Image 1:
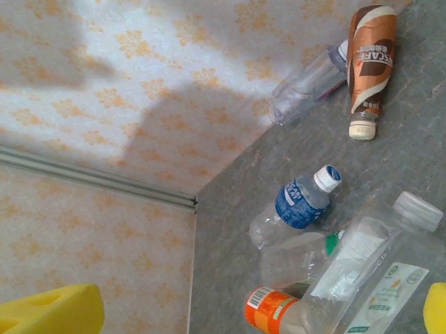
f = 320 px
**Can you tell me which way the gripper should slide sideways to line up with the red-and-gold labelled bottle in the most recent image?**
right

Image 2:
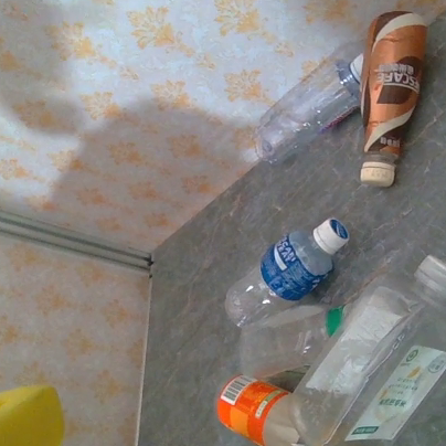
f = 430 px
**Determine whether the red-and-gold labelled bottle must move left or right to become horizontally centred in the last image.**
left

